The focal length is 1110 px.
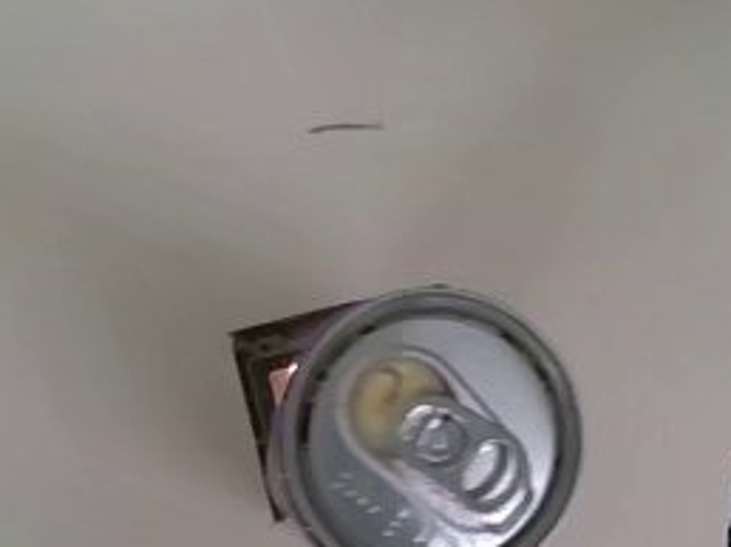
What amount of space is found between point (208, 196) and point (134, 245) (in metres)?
0.03

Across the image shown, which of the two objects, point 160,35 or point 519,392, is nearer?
point 519,392

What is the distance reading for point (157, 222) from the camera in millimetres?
351

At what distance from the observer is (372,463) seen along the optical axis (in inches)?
7.64

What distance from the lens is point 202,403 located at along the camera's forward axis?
34.2 cm

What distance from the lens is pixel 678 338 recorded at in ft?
1.19

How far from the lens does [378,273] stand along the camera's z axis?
1.166 feet

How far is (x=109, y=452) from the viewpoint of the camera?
336 mm

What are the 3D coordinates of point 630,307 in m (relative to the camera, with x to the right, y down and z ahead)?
(0.087, 0.011, 0.362)

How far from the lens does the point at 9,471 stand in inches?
13.08

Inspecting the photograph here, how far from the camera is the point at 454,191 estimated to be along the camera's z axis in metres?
0.36

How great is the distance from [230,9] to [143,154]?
2.18 inches

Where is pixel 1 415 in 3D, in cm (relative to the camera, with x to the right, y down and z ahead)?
(-11.0, 4.3, 33.5)

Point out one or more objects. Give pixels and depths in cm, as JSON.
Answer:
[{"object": "purple can", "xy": [429, 440], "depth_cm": 19.5}]

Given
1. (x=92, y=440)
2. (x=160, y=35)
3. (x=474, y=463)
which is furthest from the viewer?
(x=160, y=35)

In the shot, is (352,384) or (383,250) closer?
(352,384)

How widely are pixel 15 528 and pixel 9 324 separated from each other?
62 mm

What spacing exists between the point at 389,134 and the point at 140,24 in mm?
86
